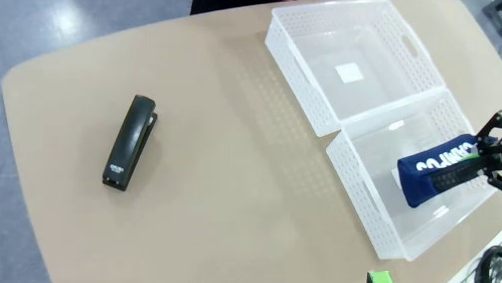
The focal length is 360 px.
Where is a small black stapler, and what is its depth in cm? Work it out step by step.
Pixel: (141, 118)
Edges: (111, 185), (149, 99)
Size in pixels = √((149 − 111)² + (185 − 99)²) = 94 px
Real size ≈ 11.9 cm
Distance from the camera = focal length × real size / size in pixels = 360 × 11.9 / 94 = 45.6 cm
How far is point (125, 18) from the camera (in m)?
1.604
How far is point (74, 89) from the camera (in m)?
0.483
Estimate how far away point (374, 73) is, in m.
0.644
